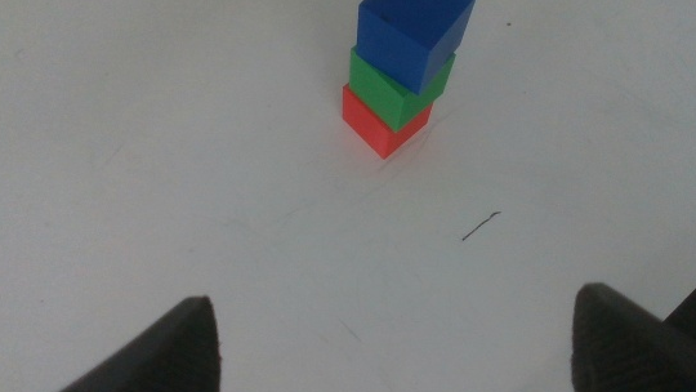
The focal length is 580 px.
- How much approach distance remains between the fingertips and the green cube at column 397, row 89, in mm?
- Roughly 251 mm
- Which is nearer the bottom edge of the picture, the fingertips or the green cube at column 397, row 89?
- The fingertips
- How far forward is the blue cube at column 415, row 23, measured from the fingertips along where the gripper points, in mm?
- Roughly 239 mm
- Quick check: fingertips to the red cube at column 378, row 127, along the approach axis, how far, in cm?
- Roughly 29.2 cm
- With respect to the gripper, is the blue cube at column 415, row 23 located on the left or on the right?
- Right
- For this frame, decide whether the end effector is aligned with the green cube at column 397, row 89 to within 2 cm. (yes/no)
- Yes
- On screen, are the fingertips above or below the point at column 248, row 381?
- Above
